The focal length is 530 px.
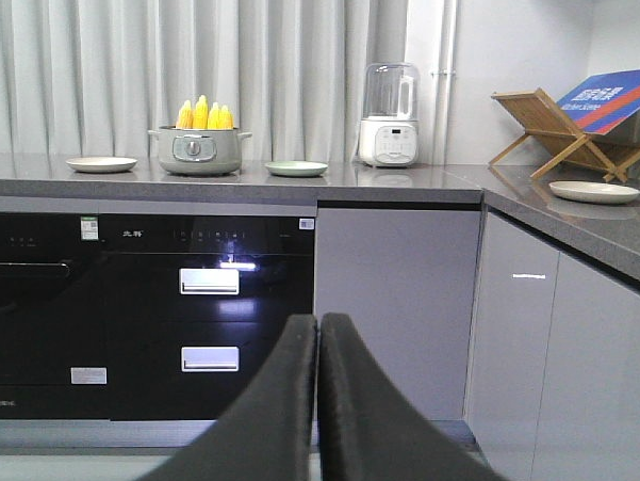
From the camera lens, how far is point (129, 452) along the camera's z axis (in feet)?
5.243

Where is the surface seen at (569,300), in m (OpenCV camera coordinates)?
(0.469, 0.112, 1.007)

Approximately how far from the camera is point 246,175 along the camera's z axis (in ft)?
5.245

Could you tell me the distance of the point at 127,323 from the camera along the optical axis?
4.964 feet

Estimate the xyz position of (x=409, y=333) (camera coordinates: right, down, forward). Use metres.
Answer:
(0.263, 0.271, 1.562)

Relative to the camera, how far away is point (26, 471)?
4.934 feet

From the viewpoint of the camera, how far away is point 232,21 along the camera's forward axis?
6.181ft

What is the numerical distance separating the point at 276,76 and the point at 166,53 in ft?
1.322

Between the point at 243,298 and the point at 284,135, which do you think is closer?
the point at 243,298

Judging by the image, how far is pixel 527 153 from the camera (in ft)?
6.756

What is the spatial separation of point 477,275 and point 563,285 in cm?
48.4

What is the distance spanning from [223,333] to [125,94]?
0.992 m

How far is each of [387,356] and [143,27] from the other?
1.445m

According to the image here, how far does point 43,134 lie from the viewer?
1984mm

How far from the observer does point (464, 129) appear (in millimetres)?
2039

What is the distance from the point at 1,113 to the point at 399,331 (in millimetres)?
1637

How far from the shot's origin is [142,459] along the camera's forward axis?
5.160ft

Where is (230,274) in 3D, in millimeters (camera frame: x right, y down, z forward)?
(-251, 96, 1492)

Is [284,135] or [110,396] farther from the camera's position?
[284,135]

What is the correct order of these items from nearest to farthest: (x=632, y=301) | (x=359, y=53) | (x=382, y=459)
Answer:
(x=382, y=459)
(x=632, y=301)
(x=359, y=53)

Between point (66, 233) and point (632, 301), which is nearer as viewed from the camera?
point (632, 301)

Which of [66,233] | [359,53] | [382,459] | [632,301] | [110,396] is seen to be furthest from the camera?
[359,53]

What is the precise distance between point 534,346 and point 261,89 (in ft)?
4.308
